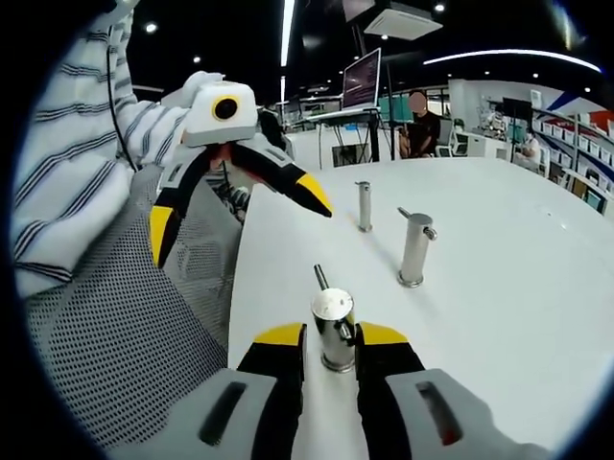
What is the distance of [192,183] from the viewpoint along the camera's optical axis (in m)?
0.158

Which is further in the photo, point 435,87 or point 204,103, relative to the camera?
point 435,87

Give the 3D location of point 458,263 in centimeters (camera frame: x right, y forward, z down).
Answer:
(14.7, 18.1, 3.0)

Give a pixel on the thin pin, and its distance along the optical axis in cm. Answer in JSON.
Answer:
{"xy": [405, 213], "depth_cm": 16.2}

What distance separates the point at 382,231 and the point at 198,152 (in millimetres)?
231

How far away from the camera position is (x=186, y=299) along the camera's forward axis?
0.170 meters

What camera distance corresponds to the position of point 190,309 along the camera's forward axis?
0.167 metres

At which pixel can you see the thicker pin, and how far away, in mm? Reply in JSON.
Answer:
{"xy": [415, 250], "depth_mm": 149}

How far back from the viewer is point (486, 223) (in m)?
0.233

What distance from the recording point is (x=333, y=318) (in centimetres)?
8.3

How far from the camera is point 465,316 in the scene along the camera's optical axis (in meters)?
0.126

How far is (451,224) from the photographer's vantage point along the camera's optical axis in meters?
0.245

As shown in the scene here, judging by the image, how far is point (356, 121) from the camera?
2.250ft

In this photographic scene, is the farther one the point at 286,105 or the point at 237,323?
the point at 286,105

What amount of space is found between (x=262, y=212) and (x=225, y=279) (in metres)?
0.155

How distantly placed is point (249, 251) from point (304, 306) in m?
0.121

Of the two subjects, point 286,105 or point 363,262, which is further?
point 286,105

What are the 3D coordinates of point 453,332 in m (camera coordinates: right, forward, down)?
(0.101, 0.118, 0.074)

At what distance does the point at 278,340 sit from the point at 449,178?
1.672 feet
